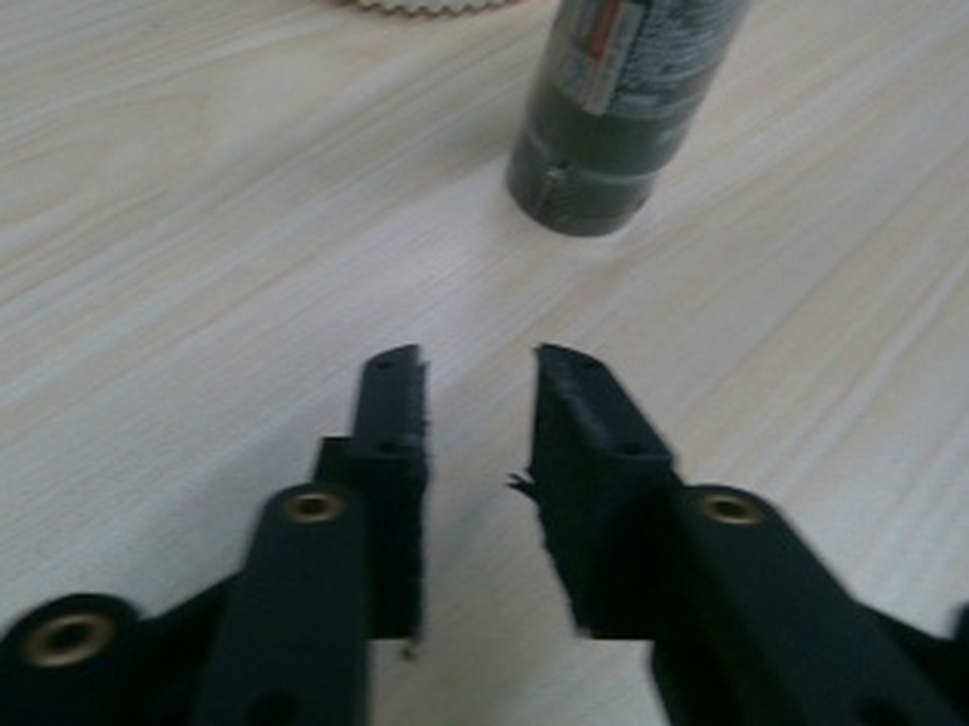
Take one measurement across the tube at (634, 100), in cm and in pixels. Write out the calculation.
Physical span ≈ 3.5 cm
Opposite edges: (546, 56), (686, 126)
Span in the image = √((686 − 546)² + (126 − 56)²) = 157 px
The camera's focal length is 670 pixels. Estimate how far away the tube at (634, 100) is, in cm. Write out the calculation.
Depth = focal length × physical span ÷ span in the image = 670 × 3.5 ÷ 157 = 14.9 cm
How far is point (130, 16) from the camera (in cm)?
19.5
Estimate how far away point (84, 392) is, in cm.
13.9
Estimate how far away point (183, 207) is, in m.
0.165
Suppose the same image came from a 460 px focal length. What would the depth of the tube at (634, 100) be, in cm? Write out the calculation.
Depth = focal length × physical span ÷ span in the image = 460 × 3.5 ÷ 157 = 10.3 cm
